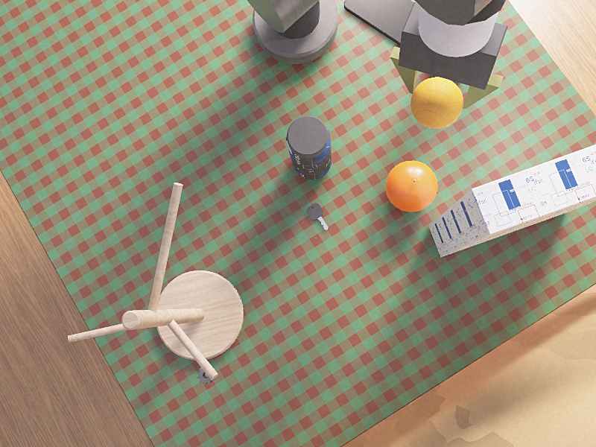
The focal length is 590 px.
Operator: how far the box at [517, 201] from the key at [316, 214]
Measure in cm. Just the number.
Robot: 37.5
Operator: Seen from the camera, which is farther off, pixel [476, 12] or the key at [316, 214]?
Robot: key at [316, 214]
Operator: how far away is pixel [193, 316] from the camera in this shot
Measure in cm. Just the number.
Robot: 84.8
